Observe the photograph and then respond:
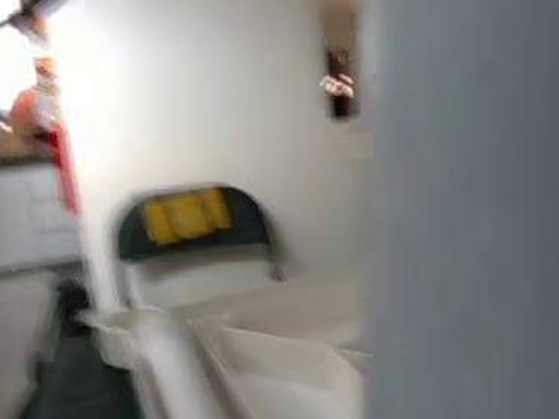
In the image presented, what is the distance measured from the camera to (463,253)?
0.193 ft

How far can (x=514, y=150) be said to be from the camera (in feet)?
0.173

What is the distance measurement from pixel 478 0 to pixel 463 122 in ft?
0.038

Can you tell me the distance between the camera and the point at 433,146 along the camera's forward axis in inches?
2.39

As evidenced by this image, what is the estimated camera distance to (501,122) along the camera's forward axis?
0.175ft

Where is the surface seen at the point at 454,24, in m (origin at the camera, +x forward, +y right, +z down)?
(0.055, 0.016, -0.017)

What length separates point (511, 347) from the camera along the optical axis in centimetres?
5.9

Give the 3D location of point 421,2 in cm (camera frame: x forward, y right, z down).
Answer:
(5.7, 1.3, -1.9)

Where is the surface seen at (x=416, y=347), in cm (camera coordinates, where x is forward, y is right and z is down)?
(5.8, 1.3, 1.3)

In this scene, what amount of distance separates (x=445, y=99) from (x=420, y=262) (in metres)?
0.016

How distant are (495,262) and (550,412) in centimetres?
1.4

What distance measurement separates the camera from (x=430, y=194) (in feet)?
0.198

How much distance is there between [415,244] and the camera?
59 millimetres

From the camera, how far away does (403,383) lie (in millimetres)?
57

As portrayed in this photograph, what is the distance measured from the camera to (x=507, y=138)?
0.053 meters
